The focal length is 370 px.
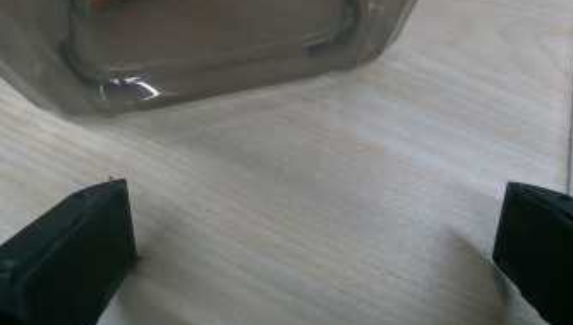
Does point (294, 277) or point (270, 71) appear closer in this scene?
point (294, 277)

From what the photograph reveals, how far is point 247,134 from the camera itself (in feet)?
0.376

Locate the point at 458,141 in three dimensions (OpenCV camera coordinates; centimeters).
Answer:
(5.3, -0.6, 11.6)

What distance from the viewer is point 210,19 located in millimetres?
136

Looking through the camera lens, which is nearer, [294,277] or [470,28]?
[294,277]

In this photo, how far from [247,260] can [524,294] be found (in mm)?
65

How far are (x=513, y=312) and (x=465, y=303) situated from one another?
12 mm

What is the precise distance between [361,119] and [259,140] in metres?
0.033

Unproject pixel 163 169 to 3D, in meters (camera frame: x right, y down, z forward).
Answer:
(-0.036, 0.002, 0.108)

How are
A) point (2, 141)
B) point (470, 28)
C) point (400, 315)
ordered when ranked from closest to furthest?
1. point (400, 315)
2. point (2, 141)
3. point (470, 28)

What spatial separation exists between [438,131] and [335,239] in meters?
0.049

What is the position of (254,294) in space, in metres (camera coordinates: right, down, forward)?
(-0.008, 0.033, 0.092)

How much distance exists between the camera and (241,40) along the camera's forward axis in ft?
0.432

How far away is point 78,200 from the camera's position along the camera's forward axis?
7.0 centimetres

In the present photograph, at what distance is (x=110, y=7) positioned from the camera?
5.33 inches

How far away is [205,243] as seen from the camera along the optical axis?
0.323 ft

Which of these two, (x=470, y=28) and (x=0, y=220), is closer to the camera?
(x=0, y=220)

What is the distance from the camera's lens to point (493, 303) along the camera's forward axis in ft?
0.306

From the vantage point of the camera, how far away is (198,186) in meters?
0.106

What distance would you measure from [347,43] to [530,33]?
70mm

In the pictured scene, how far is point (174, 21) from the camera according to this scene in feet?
0.442

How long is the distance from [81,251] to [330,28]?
0.108 metres

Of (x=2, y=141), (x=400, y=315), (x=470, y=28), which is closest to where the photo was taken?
(x=400, y=315)
